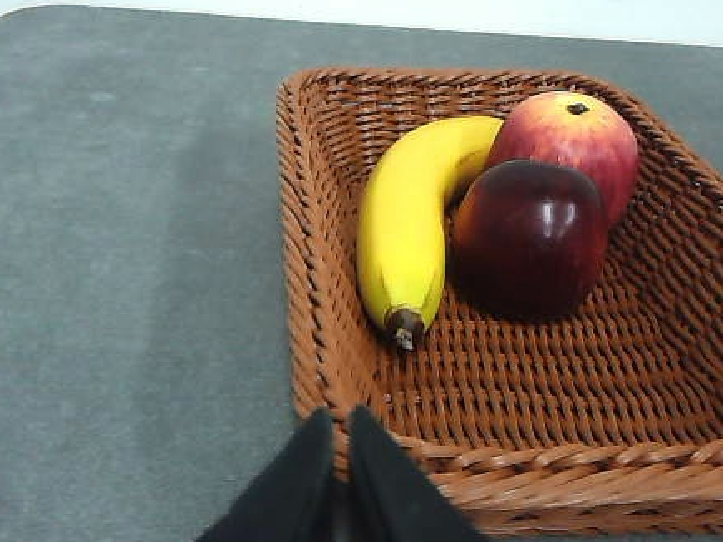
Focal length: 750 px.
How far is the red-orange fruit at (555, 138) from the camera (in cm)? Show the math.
Actual size ≈ 6.6 cm
Endpoints: (509, 114), (636, 181)
Apparent size = √((636 − 509)² + (181 − 114)²) = 144 px
Distance = focal length × actual size / apparent size = 750 × 6.6 / 144 = 34.4 cm
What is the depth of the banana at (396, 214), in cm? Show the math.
Actual size ≈ 4.0 cm
Endpoints: (360, 202), (446, 232)
Apparent size = √((446 − 360)² + (232 − 202)²) = 91 px
Distance = focal length × actual size / apparent size = 750 × 4.0 / 91 = 33.0 cm
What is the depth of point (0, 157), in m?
0.445
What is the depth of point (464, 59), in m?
0.653
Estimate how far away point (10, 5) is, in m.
0.698
